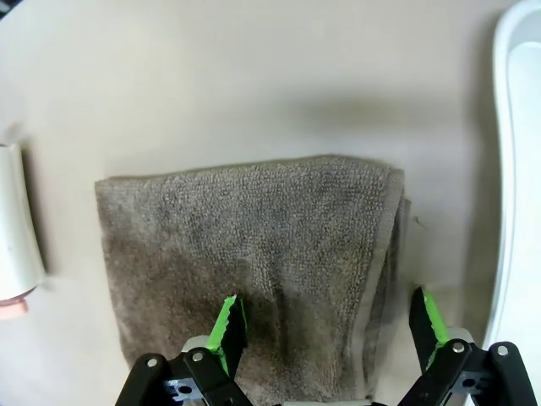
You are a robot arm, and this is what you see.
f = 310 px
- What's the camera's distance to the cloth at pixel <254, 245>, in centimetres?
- The cloth at pixel <254, 245> sits about 13.7 cm away.
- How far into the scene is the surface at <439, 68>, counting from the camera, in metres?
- Maybe 0.112 m.
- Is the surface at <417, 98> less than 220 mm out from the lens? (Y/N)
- Y
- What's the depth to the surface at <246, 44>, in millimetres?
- I'd estimate 130 mm.
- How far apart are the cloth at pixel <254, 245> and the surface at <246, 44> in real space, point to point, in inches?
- About 3.7 in.
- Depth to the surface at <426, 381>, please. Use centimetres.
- Close to 6.8 cm.
